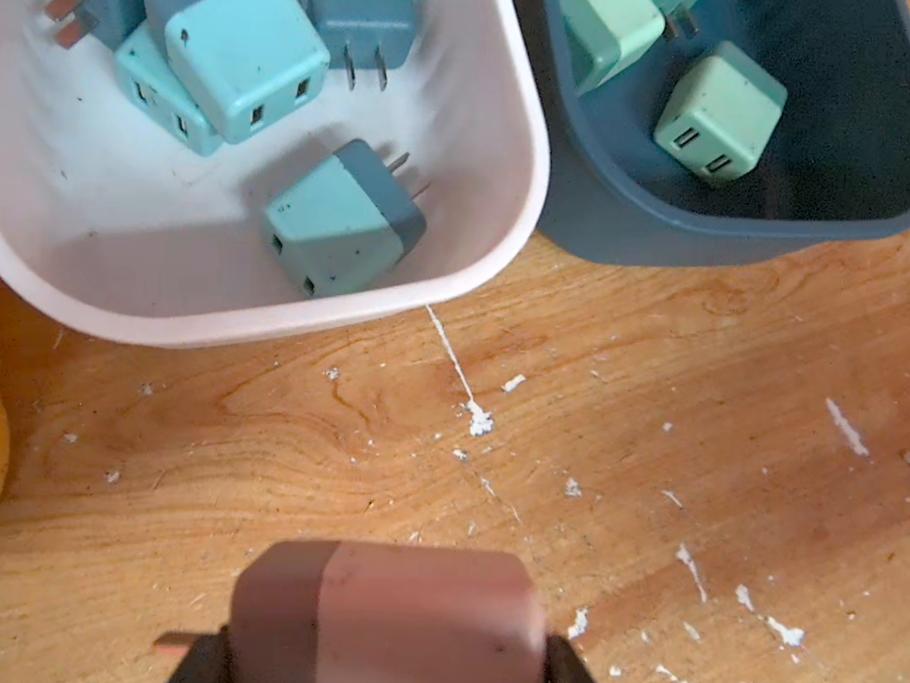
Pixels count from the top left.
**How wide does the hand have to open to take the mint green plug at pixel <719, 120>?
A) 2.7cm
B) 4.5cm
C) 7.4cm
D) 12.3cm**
B) 4.5cm

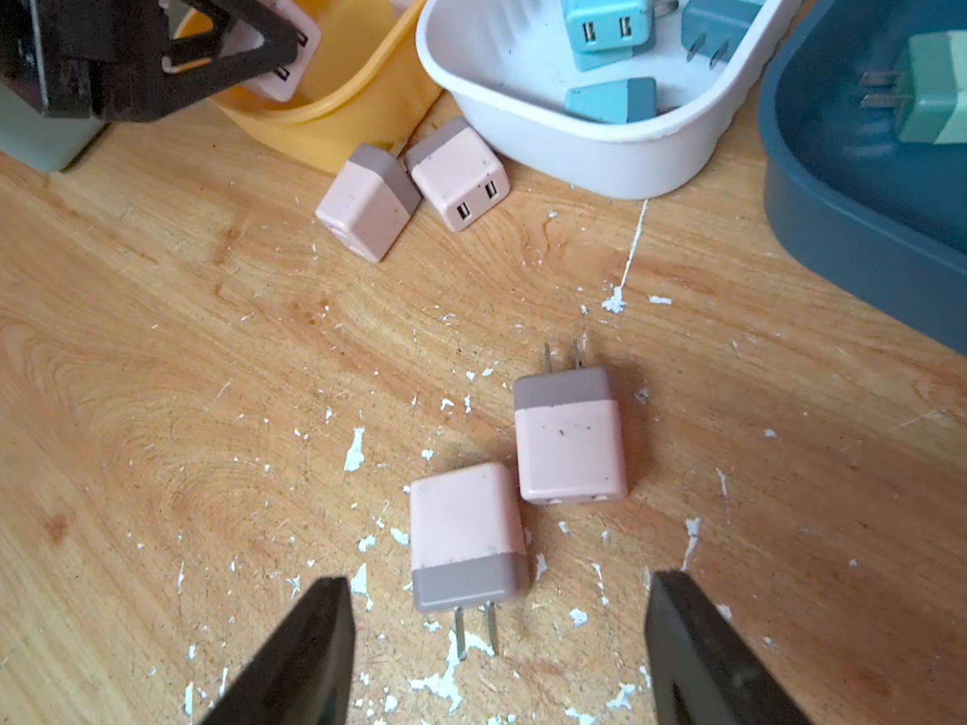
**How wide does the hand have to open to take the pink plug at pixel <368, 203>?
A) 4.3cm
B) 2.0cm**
A) 4.3cm

